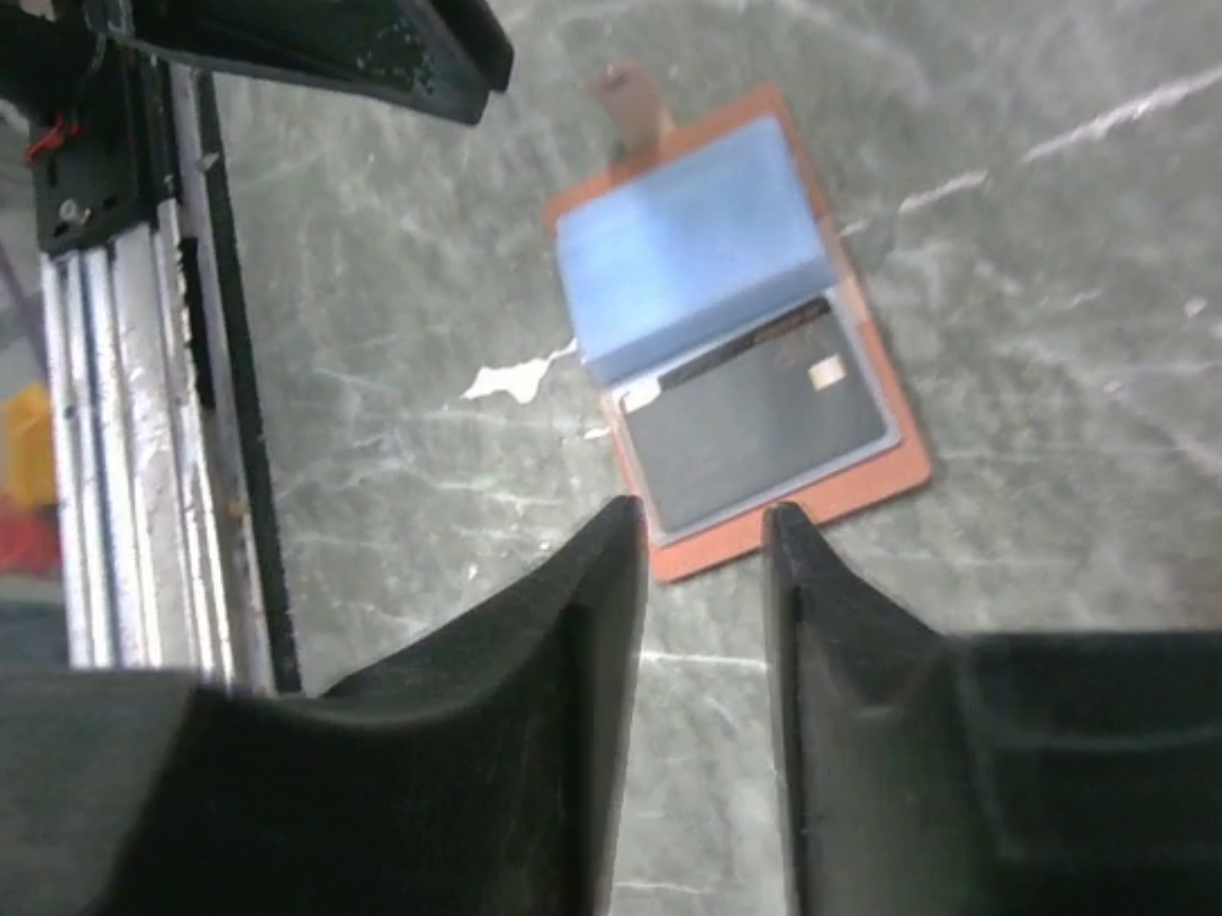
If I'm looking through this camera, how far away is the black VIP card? 30.8cm
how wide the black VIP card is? 5.5cm
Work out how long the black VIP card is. 8.9cm
